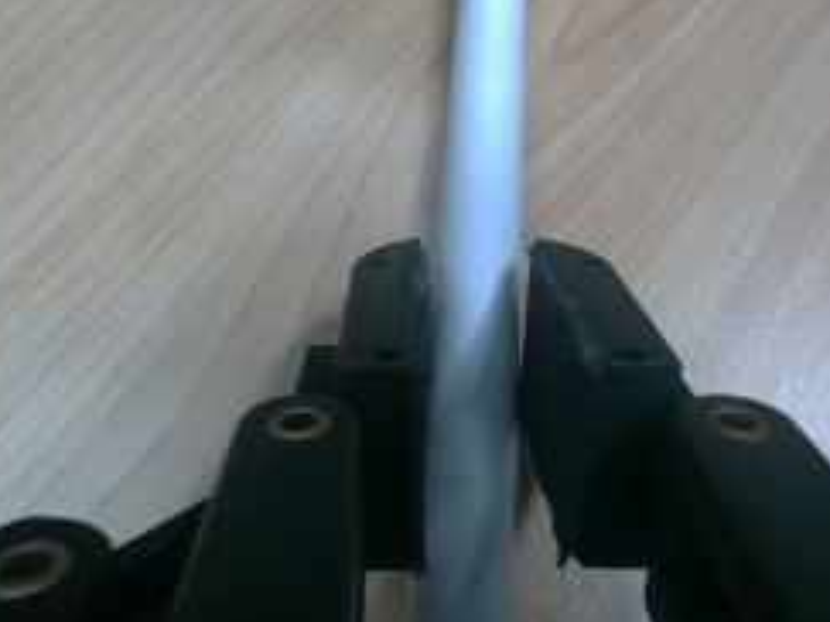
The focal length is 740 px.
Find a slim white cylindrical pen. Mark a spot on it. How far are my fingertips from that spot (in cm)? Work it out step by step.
Where the fingertips would meet: pixel (473, 326), depth ≈ 11.2 cm
Slim white cylindrical pen: pixel (483, 162), depth ≈ 10.3 cm
Forward = object depth − fingertip depth = 10.3 − 11.2 = -0.9 cm
Right of the fingertips ≈ 0.0 cm
Down from the fingertips ≈ -2.3 cm
Straight-line distance = √(forward² + right² + down²) = √((-0.9)² + 0.0² + (-2.3)²) = 2.5 cm
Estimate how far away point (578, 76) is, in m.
0.135
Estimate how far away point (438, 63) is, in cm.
13.5
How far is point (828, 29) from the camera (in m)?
0.141
